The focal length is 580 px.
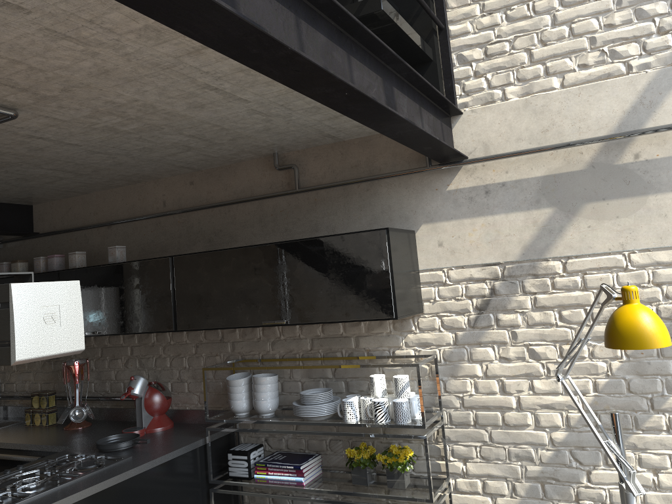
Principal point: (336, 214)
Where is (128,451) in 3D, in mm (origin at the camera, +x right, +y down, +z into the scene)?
(-1080, 1235, 3019)

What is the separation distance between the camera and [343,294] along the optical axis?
2747 mm

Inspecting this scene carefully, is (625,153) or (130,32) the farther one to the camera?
(625,153)

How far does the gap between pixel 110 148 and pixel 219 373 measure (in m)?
1.47

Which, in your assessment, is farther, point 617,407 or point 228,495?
point 228,495

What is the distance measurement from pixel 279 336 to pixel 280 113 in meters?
1.37

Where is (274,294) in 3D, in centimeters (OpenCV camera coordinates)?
(-31, 40, 292)

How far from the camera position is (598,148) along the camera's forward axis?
264cm

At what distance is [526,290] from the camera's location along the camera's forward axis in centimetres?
274

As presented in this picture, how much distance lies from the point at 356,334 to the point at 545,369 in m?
0.97

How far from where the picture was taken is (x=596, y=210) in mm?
2632

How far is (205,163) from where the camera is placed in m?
3.49

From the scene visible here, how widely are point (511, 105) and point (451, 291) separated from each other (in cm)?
96

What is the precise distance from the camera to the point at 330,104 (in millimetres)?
1817

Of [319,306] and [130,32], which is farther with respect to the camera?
[319,306]

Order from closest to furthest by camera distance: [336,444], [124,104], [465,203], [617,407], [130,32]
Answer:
[130,32], [124,104], [617,407], [465,203], [336,444]

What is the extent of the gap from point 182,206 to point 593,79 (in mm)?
2469

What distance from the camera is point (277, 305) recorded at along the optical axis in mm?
2907

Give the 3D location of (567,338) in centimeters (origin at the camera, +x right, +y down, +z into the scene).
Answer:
(106, 57, 265)

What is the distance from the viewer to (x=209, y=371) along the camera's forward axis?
3539 mm

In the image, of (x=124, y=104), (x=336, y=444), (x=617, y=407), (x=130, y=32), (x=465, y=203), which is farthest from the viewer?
(x=336, y=444)

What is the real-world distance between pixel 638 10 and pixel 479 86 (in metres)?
0.76

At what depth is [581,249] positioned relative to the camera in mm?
2650
